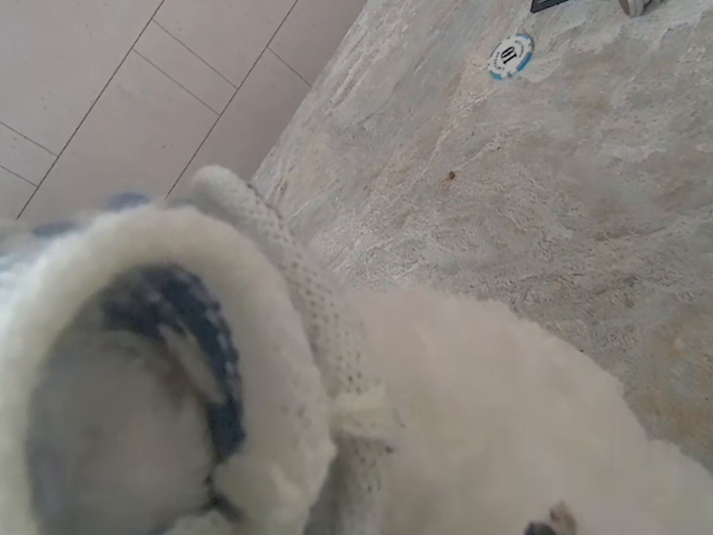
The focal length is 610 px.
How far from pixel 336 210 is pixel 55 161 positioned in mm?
330

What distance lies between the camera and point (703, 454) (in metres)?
0.286

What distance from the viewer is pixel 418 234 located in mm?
477

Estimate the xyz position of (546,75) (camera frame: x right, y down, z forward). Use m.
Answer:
(0.145, -0.136, 0.449)

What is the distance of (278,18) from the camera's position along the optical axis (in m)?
0.719

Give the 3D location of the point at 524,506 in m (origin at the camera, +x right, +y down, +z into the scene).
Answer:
(0.035, 0.046, 0.130)

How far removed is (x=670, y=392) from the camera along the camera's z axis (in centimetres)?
30.6

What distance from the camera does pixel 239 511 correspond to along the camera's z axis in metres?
0.075

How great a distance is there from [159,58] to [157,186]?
13.9 cm

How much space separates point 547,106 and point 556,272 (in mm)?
128

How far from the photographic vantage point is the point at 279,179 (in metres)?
0.658

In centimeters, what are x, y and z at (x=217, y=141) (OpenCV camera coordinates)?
(-16.8, -14.4, 73.9)

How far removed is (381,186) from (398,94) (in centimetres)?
9.7

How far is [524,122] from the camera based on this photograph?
44.5cm

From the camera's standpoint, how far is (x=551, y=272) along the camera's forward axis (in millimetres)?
380

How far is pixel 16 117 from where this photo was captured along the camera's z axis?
2.087 ft

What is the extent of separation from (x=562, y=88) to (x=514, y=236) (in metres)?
0.114
